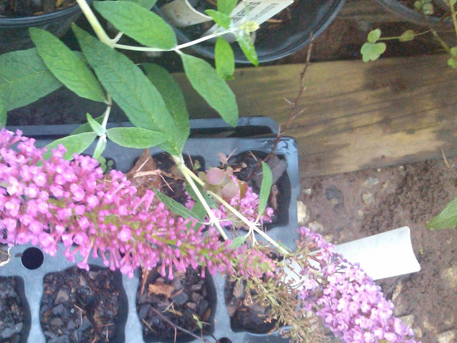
**Please report the distance between the lens and the plastic plant tag at 238,15.**
375 millimeters

**Please report the distance between the lens and the butterfly bush flower at 59,203.**
315 millimeters

**Please report the distance between the lens and the green leaf at 128,86.**
347 millimeters

